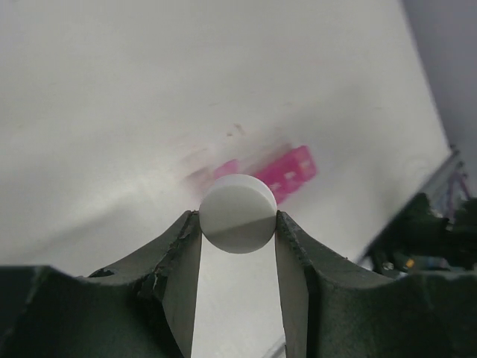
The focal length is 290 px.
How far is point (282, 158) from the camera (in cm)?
34.2
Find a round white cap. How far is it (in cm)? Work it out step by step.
Position in the image: (237, 210)
Edges: (238, 174), (238, 253)
Span in the image = 253 - 174 = 79 px
Real span: about 3.9 cm
Depth = focal length * real span / span in the image = 290 * 3.9 / 79 = 14.3 cm
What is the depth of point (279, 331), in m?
0.329
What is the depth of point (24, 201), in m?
0.215
